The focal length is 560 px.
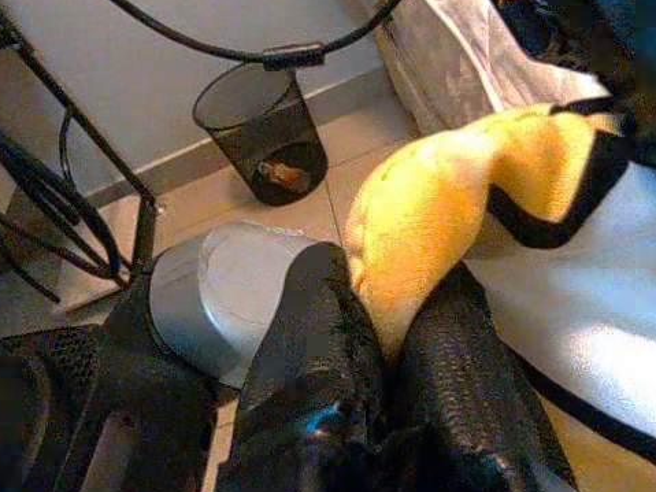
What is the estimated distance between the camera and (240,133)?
99.7 centimetres

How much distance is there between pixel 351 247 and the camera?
0.233 ft

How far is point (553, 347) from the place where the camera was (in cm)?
8.8

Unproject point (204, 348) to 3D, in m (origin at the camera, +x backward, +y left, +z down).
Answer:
(-0.266, 0.059, 0.049)

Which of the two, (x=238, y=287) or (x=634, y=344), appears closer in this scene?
(x=634, y=344)

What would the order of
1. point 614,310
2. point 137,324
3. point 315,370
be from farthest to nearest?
point 137,324 > point 614,310 > point 315,370

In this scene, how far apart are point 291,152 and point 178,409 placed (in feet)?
2.76

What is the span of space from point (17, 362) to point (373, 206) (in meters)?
0.21

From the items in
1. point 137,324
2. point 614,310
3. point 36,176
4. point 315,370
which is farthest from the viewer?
point 36,176

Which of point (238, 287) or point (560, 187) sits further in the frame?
point (238, 287)

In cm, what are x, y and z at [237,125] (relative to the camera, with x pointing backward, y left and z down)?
(-98.3, 16.3, -21.5)

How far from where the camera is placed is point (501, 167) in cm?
6.8

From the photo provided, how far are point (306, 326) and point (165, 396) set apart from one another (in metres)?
0.20

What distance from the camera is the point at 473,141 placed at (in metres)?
0.07

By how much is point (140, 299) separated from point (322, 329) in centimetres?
23.0

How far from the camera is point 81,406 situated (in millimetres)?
227

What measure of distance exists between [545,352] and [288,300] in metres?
0.04

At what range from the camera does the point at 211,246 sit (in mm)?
284

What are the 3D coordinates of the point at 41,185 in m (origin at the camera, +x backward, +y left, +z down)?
(-0.938, 0.490, -0.103)

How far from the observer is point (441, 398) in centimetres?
6.1

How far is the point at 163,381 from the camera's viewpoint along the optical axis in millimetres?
253

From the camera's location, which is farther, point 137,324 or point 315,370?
point 137,324

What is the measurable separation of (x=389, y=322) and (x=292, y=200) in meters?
1.05
